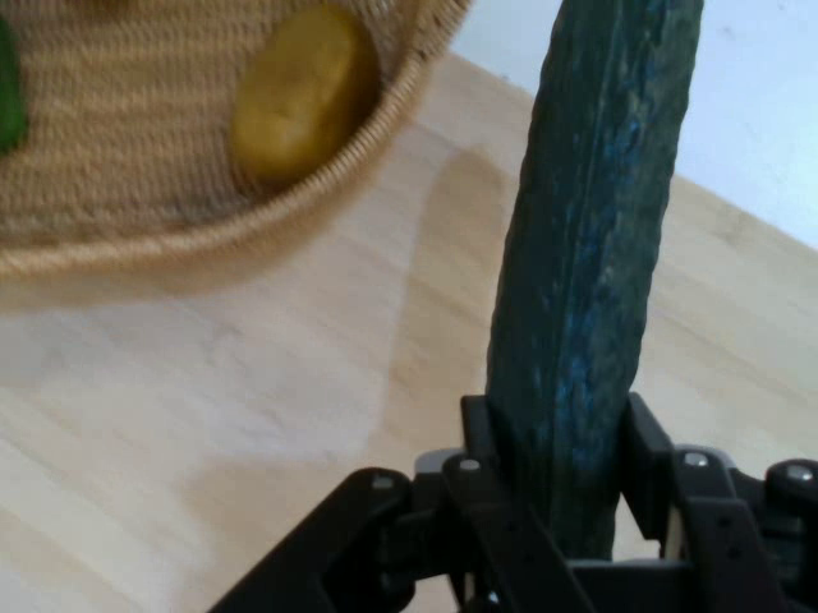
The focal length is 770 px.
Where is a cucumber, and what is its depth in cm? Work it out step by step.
Position in the image: (594, 256)
Edges: (504, 256), (651, 281)
Apparent size = √((651 - 504)² + (281 - 256)²) = 149 px
Actual size ≈ 3.2 cm
Distance = focal length · actual size / apparent size = 770 · 3.2 / 149 = 16.5 cm
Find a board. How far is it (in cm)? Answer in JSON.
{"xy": [256, 409], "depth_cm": 35.1}
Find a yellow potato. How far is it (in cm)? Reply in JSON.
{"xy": [302, 91], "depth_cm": 34.1}
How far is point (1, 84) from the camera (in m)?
0.370
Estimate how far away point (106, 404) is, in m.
0.352
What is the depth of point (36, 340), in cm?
36.1
